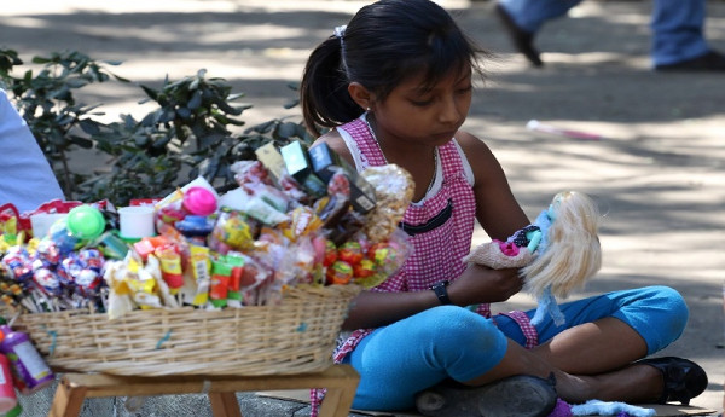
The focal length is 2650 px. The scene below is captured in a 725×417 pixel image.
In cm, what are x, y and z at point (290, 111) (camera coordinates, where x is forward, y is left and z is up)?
(1340, 36, 49)

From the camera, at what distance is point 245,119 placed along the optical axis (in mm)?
13562

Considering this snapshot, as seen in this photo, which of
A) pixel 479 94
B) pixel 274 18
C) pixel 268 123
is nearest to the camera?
pixel 268 123

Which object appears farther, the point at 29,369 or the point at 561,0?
the point at 561,0

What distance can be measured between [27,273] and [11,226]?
0.93 feet

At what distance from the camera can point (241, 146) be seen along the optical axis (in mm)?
8055

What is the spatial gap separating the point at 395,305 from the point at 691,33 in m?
11.9

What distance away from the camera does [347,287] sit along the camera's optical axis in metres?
4.66

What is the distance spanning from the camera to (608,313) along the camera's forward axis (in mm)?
6441

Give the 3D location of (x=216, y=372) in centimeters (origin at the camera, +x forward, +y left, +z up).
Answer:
(450, 25, -28)

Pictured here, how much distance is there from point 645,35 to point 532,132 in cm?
730

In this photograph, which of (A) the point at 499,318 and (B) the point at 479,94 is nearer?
(A) the point at 499,318

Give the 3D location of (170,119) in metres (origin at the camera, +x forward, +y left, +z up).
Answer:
(8.35, 0.60, 0.28)

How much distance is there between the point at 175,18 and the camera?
2075 cm

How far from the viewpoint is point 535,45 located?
19.8 metres

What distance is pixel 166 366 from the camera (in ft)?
14.6

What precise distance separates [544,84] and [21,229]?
1193 cm

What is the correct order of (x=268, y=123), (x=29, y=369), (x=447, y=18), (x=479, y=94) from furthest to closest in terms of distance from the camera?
(x=479, y=94), (x=268, y=123), (x=447, y=18), (x=29, y=369)

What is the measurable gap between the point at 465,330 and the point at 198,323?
1208 mm

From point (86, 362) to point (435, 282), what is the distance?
6.13ft

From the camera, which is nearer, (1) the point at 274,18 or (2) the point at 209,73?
(2) the point at 209,73

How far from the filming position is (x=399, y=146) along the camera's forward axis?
627cm

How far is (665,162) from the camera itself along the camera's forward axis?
42.1 feet
